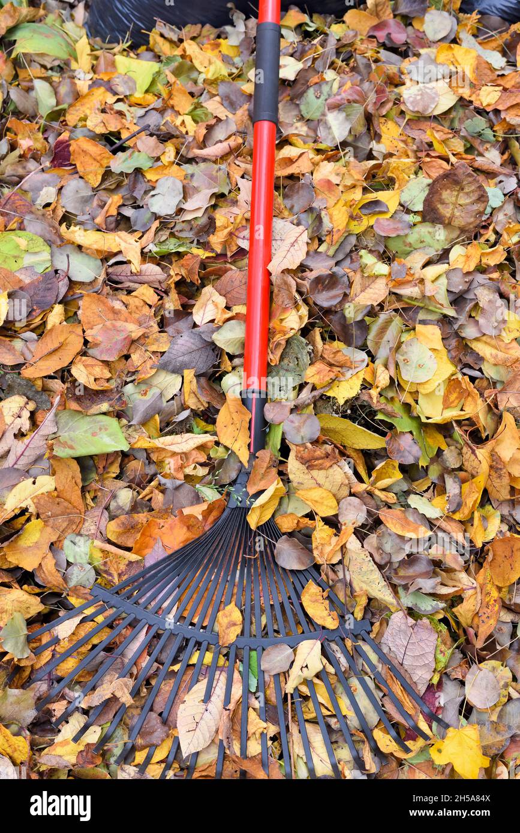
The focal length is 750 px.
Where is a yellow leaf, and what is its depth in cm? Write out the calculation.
Location: (105, 243)
Opposite edges: (60, 229), (140, 253)
Size in the image = √((140 - 60)² + (253 - 229)²) = 84 px
Physical size ≈ 9.3 cm
Distance from the camera = focal length × physical size / size in the image = 750 × 9.3 / 84 = 83.0 cm
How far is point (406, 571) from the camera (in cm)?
72.1
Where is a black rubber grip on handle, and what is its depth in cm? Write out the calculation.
Location: (267, 74)
Opposite edges: (265, 121), (268, 23)
Size in the image = √((268 - 265)² + (121 - 23)²) = 98 px
Physical size ≈ 11.1 cm
Distance from the camera = focal length × physical size / size in the image = 750 × 11.1 / 98 = 84.9 cm
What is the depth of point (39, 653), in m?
0.71
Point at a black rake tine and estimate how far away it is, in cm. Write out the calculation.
Location: (276, 676)
Opposite edges: (262, 558), (288, 776)
Size in the image = √((288 - 262)² + (776 - 558)²) = 220 px
Physical size ≈ 20.3 cm
Distance from the camera = focal length × physical size / size in the image = 750 × 20.3 / 220 = 69.2 cm
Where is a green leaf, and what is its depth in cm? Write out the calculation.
Location: (87, 435)
Opposite edges: (57, 433), (124, 438)
Size in the image = √((124 - 57)² + (438 - 433)²) = 67 px
Physical size ≈ 6.8 cm
Distance from the camera = focal length × physical size / size in the image = 750 × 6.8 / 67 = 76.1 cm
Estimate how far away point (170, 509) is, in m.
0.76
